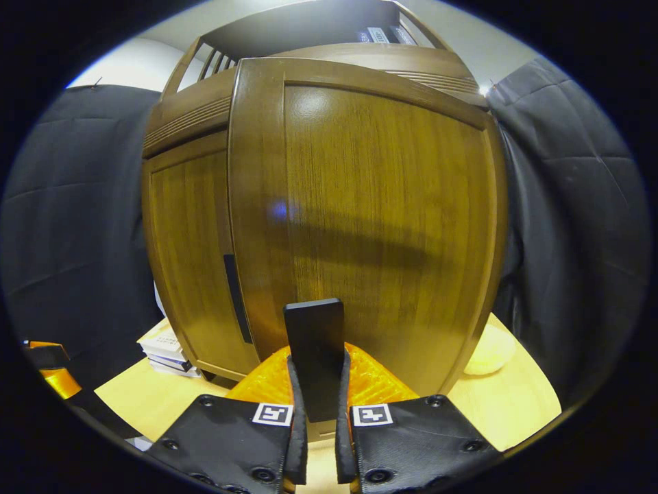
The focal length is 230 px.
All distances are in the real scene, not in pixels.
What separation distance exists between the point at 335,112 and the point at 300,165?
0.04m

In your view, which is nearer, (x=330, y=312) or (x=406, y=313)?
(x=330, y=312)

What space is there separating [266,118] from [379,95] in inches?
2.89

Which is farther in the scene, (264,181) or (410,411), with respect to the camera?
(264,181)

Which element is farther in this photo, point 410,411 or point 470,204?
point 470,204

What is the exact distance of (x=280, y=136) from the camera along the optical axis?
0.12 m

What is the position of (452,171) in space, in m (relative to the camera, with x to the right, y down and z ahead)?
(0.077, -0.053, 0.114)

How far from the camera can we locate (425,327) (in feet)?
0.47

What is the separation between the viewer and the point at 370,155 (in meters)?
0.12

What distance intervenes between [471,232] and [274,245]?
0.417 feet

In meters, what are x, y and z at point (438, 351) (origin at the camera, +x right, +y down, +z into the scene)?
(0.092, 0.098, 0.148)

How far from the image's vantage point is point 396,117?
0.11 meters

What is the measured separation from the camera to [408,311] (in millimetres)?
139

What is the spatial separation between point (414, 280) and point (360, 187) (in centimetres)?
7.4

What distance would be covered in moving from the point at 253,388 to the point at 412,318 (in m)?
0.12

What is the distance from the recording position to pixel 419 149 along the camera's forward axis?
11.4cm

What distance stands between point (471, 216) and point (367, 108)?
101 mm

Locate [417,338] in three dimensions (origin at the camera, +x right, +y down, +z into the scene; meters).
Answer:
(0.068, 0.078, 0.145)

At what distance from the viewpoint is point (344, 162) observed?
12.0 centimetres

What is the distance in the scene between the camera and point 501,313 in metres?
0.72

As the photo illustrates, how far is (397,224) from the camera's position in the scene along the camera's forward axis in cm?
12.6
